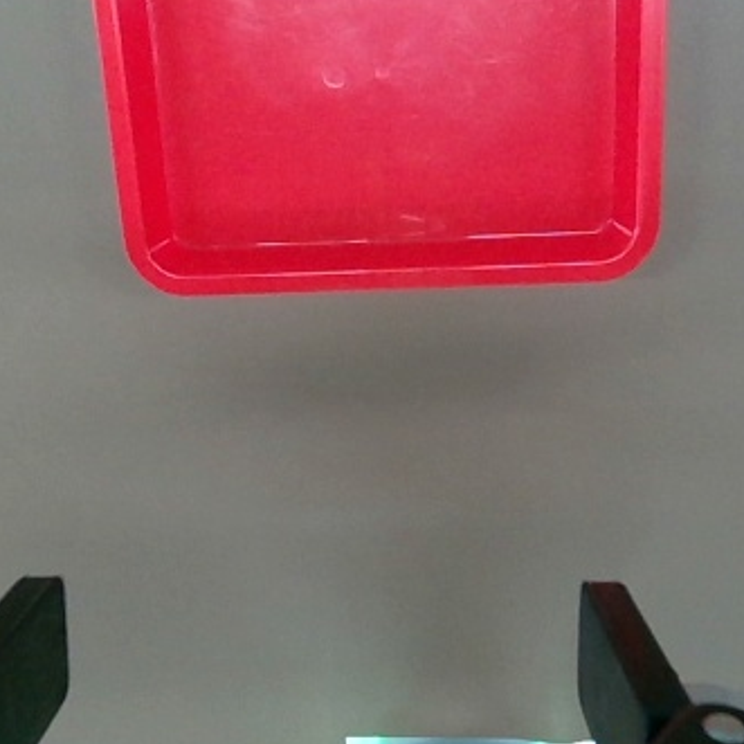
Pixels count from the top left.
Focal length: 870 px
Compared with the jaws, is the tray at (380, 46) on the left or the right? Right.
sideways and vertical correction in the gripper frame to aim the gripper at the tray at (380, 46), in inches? 0.4 in right, 6.6 in up.
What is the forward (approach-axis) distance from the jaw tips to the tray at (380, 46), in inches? 15.3 in.
